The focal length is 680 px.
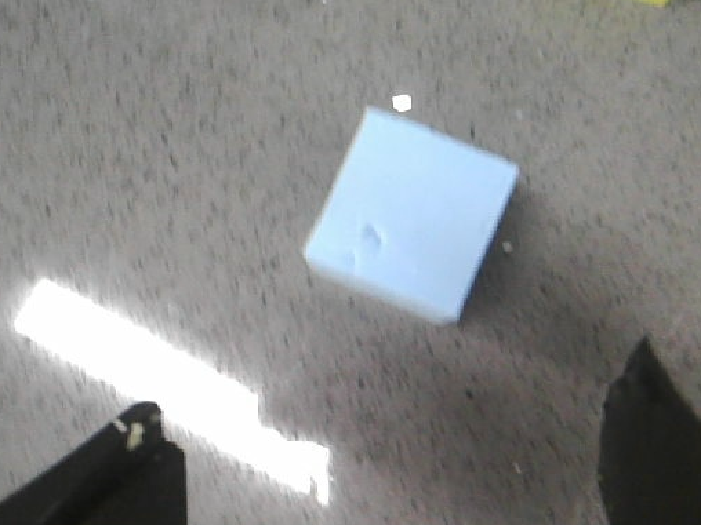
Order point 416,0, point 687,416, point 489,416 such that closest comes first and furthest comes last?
point 687,416, point 489,416, point 416,0

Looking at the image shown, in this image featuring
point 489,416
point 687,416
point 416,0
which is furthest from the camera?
point 416,0

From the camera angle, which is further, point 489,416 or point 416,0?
point 416,0

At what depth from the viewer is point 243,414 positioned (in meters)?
0.289

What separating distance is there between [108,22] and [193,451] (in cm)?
19.2

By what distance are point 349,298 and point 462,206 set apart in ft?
0.257

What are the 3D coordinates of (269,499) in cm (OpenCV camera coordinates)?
(-3.3, 9.9, 28.5)

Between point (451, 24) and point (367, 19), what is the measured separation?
1.51 inches

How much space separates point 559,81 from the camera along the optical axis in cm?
30.6

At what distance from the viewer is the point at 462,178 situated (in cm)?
23.8

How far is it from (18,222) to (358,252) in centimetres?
15.8

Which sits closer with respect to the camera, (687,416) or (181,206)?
(687,416)

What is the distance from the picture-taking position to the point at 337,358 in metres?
0.292

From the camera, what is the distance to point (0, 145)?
30.2cm

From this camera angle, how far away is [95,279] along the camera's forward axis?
0.296 metres

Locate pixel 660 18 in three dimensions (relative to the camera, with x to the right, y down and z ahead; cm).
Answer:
(14.2, -11.2, 31.0)

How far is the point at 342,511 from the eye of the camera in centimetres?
28.5

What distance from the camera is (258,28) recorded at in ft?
1.012

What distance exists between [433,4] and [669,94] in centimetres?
11.5

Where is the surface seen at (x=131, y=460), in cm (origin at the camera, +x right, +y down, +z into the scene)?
(-3.1, 2.8, 9.7)

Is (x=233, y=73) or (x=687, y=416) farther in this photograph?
(x=233, y=73)

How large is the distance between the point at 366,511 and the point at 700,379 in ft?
0.506

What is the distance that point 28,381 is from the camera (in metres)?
0.291
